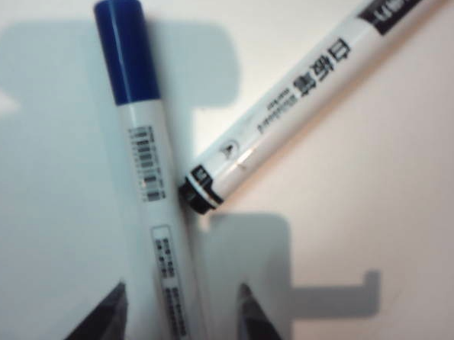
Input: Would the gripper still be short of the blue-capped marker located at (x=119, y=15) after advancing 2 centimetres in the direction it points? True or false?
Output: True.
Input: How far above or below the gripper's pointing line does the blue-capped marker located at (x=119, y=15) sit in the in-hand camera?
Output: Up 6.6 centimetres.
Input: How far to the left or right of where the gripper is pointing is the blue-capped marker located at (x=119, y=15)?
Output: Left 2.0 centimetres.
